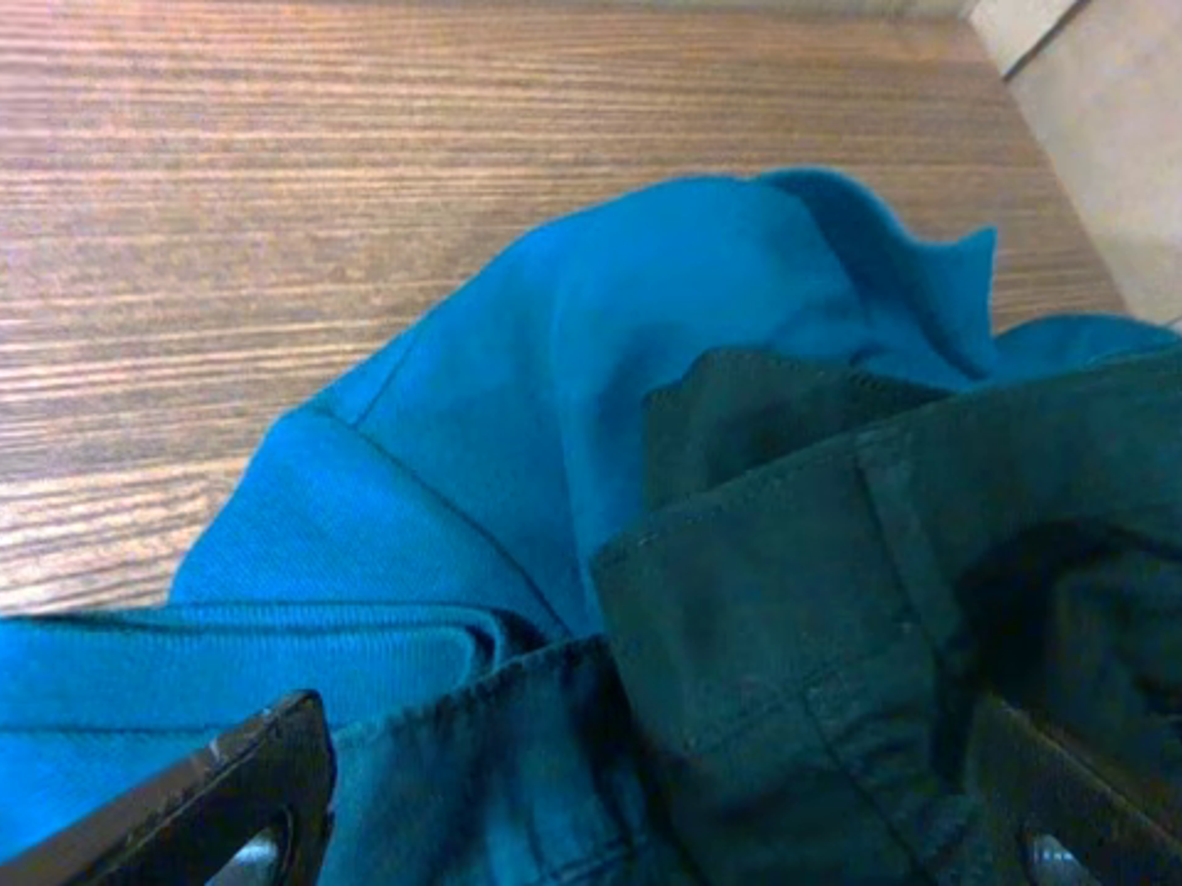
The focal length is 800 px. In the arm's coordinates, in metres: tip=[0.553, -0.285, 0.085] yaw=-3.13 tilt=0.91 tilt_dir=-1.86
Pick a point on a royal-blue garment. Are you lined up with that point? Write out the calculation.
Royal-blue garment: at (385, 569)
Spot straight below the gripper: (558, 755)
Offset right in the image ≈ -0.033 m
Offset up in the image ≈ 0.034 m
Image right, in the arm's axes = (cos(yaw), sin(yaw)) = (cos(-3.13), sin(-3.13)) = (-1.000, -0.012)
Image up, in the arm's axes = (-sin(yaw), cos(yaw)) = (0.012, -1.000)
Move = offset right × image right + offset up × image up = -0.033 × (-1.000, -0.012) + 0.034 × (0.012, -1.000) = (0.033, -0.034) m
New position = tip + move = (0.553, -0.285) + (0.033, -0.034) = (0.586, -0.319) m
Distance to move = √(0.033² + (-0.034)²) = 0.047 m
Lined up (within 0.02 m)? 0.047 ≥ 0.02, so no
